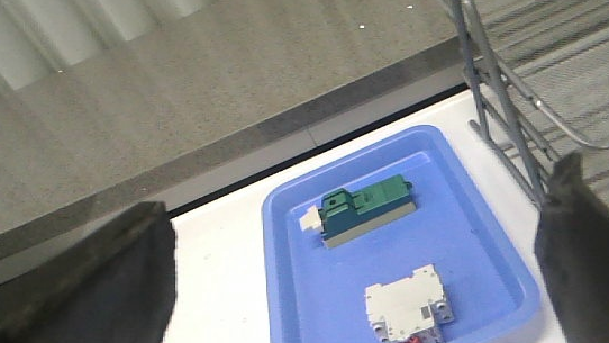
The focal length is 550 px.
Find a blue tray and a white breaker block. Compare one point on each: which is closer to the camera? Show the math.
Blue tray: at (290, 310), depth ≈ 57.7 cm
White breaker block: at (409, 306), depth ≈ 50.3 cm
Depths: 50.3 < 57.7
Answer: white breaker block
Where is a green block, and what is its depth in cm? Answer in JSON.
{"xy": [366, 208], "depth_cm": 63.0}
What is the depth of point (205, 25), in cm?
112.6
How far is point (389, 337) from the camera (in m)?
0.488
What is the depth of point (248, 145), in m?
0.771
